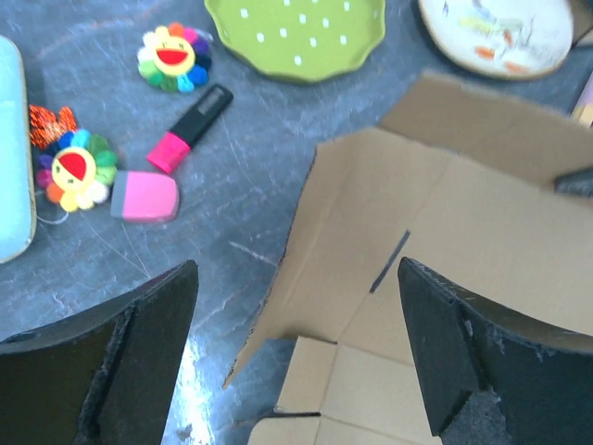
Query: How wide should I open the fingers to get around the pink marker at x=176, y=144 in cm? Tell me briefly.
Result: 2.6cm, roughly.
Query: Quick check: how far is the slit at x=377, y=282 from the thin cardboard at x=470, y=209 in cm? Tell me briefly.
Result: Approximately 8.5cm.
Query: Please report the distance between the lens and the slit at x=377, y=282. (Unit: cm) Answer in a sentence.
Result: It's about 27.7cm away.
Query: Could you figure out which of the thin cardboard at x=470, y=209 and the blue plate is farther away? Answer in a sentence.
Result: The blue plate sits farther back.
